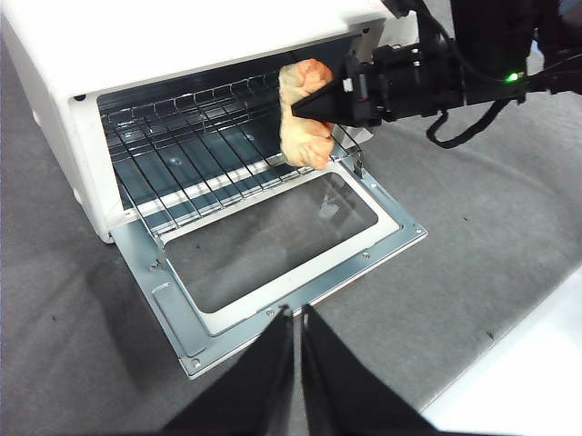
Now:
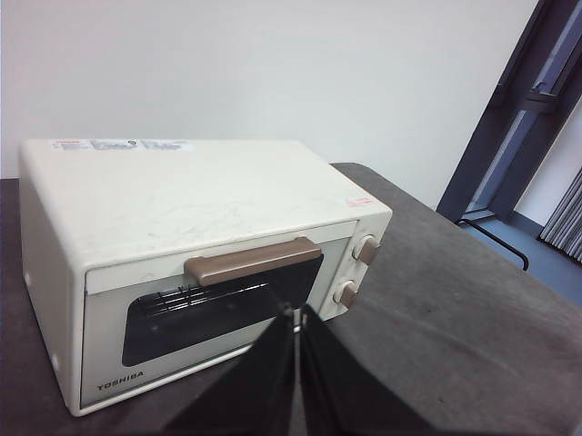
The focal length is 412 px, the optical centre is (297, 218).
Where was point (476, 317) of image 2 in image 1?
[516, 136]
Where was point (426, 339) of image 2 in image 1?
[456, 161]
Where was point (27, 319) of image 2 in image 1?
[49, 158]
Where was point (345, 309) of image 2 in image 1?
[369, 135]
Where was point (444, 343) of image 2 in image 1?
[476, 165]
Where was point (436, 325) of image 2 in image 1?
[470, 147]
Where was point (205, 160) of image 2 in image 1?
out of view
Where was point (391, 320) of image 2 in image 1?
[420, 144]
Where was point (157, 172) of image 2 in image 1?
out of view
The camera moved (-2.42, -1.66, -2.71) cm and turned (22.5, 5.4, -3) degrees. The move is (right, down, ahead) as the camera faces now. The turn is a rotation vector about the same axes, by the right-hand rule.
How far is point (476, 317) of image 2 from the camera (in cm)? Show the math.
Match in image 1: (516, 136)
Lens distortion: small
With the camera's turn undone = (516, 136) rotated by (-22.5, -5.4, 3) degrees = (469, 310)
Parallax in x = 469 - 476 = -7 px, too small to triangulate
Estimated depth ≈ 73.1 cm
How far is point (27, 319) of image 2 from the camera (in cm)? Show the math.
Match in image 1: (49, 158)
Lens distortion: small
With the camera's turn undone = (49, 158) rotated by (-22.5, -5.4, 3) degrees = (-12, 308)
Parallax in x = -12 - 27 = -39 px
Pixels from centre = -12 - 297 = -309 px
Depth = (focal length * move right - pixels from centre * move ahead) / parallax = (412 * (-2.42) - (-309) * (-2.71)) / (-39) = (-997.04 - 837.39) / (-39) = -1834.43 / (-39) = 47.0 cm
